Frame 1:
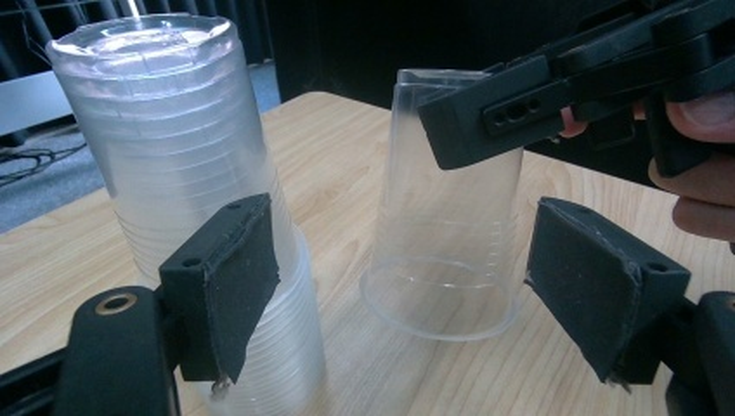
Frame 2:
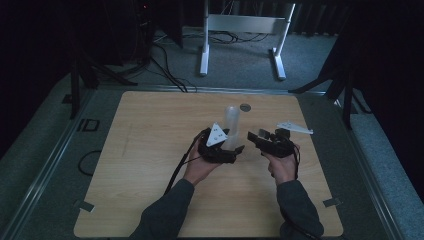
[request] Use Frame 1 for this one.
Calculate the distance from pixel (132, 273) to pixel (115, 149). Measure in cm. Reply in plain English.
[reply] 21.4 cm
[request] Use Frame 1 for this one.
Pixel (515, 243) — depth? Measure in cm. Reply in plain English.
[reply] That's 30.2 cm.
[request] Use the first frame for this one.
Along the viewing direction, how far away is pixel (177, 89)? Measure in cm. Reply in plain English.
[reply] Its depth is about 10.2 cm.
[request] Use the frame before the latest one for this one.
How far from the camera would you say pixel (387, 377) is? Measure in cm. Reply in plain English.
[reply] Pixel (387, 377) sits about 21.8 cm away.
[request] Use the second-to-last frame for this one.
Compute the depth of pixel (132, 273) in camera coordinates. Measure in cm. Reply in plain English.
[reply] I'd estimate 28.3 cm.
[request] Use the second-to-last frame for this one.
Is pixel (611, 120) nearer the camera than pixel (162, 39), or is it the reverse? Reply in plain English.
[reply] The closer one is pixel (162, 39).
